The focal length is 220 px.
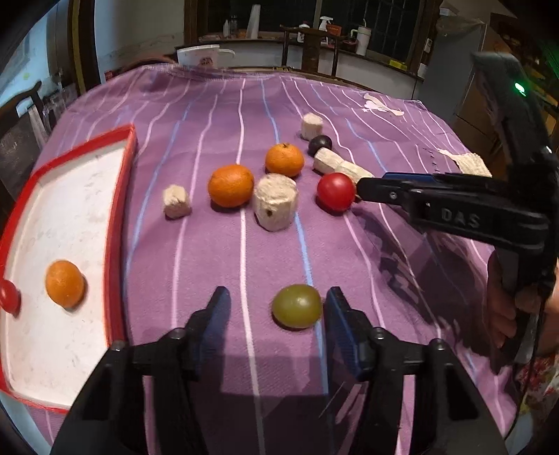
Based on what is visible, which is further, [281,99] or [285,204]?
[281,99]

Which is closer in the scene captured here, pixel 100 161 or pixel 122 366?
pixel 122 366

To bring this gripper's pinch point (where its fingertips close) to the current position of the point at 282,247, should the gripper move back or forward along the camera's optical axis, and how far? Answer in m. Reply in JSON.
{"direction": "forward", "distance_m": 0.020}

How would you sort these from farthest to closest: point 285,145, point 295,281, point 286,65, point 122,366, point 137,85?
point 286,65, point 137,85, point 285,145, point 295,281, point 122,366

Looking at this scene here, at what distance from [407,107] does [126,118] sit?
24.65 inches

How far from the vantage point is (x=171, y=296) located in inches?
4.64

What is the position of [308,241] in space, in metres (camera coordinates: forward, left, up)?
(0.155, -0.022, -0.004)

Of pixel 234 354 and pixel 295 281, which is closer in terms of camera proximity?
pixel 234 354

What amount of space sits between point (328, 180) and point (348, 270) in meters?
0.072

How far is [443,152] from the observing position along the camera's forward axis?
1.026 feet

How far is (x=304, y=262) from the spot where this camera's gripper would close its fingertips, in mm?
28

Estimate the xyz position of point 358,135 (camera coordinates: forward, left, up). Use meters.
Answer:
(0.266, -0.113, 0.140)

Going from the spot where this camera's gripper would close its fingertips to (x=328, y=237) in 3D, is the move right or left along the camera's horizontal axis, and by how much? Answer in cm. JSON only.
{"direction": "right", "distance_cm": 3.8}

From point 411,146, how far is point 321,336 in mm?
288

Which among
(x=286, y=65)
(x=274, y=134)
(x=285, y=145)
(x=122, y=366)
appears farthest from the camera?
(x=286, y=65)

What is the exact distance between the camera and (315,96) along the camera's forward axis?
0.370m

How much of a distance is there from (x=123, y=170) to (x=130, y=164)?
39mm

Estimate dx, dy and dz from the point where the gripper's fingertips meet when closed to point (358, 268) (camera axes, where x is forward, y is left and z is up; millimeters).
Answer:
(13, -57, 12)

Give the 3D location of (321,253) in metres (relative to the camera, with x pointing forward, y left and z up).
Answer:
(0.149, -0.031, -0.013)

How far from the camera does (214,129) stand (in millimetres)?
235

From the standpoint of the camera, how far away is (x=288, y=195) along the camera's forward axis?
0.482 feet

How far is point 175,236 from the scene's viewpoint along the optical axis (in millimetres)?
145

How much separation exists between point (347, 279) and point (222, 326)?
0.085 metres

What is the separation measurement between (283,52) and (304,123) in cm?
129.9

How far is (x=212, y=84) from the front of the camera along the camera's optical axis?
0.377 meters

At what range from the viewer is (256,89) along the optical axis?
1.140 ft

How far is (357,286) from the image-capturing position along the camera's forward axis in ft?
0.442
